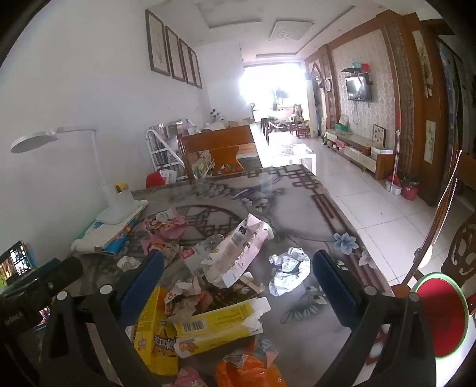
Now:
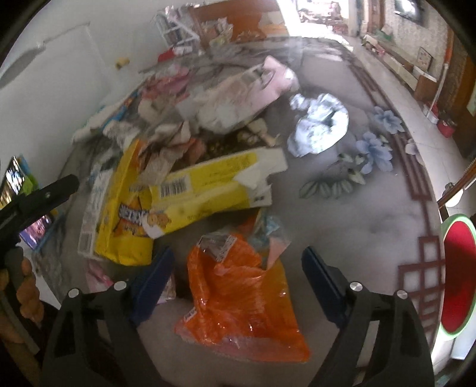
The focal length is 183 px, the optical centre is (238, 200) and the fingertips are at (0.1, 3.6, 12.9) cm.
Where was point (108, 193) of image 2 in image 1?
[139, 324]
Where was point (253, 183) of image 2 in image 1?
[252, 325]
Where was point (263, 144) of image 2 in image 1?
[253, 293]
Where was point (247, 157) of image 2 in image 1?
[244, 305]
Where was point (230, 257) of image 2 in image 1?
[245, 365]
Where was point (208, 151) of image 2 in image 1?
[213, 299]
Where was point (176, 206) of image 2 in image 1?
[201, 339]
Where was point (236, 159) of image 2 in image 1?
[237, 307]
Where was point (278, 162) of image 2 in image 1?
[265, 307]
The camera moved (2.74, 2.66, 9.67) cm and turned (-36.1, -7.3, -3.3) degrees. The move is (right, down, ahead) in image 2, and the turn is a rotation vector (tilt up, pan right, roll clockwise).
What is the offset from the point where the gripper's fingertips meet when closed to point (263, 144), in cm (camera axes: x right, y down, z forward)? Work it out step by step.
Same point in image 1: (253, 293)
Lens distortion: too large to triangulate
Depth ≈ 18.2 cm
Right of the camera ≈ 2.6 cm
Down from the camera ≈ -5.8 cm
Offset = (right, down, depth) − fingertips = (2.6, -5.8, 18.2) − (0.1, 3.6, 12.9) = (2.5, -9.4, 5.3) cm
Would the fingertips close on that exact spot? no
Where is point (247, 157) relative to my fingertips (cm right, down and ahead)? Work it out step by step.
Same point in image 1: (244, 305)
Lens distortion: too large to triangulate
Depth ≈ 15.7 cm
Right of the camera = (x − centre x) × depth / focal length = (247 − 238) × 15.7 / 183 = 0.8 cm
Down from the camera = (y − centre y) × depth / focal length = (157 − 200) × 15.7 / 183 = -3.7 cm
Offset = (right, down, depth) − fingertips = (0.8, -3.7, 15.7) − (0.1, 3.6, 12.9) = (0.7, -7.3, 2.8) cm
Would the fingertips close on that exact spot? no
